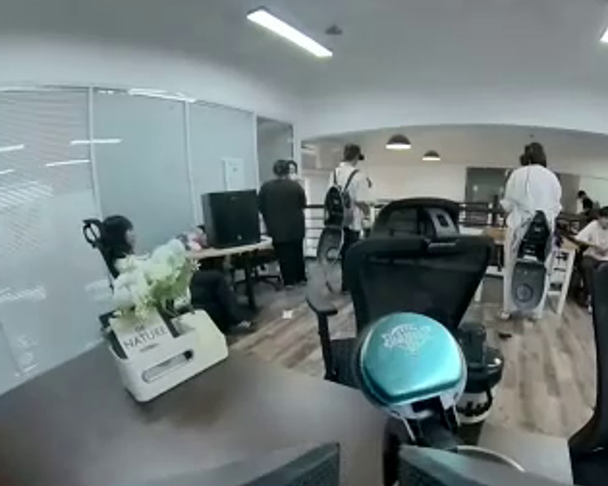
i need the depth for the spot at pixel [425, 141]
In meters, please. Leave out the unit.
4.616
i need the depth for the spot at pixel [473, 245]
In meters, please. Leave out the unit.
0.801
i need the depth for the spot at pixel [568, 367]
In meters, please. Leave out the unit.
1.390
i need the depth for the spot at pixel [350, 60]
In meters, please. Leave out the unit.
4.294
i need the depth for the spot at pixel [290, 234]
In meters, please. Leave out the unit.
3.304
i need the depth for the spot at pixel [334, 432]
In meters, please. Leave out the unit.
0.418
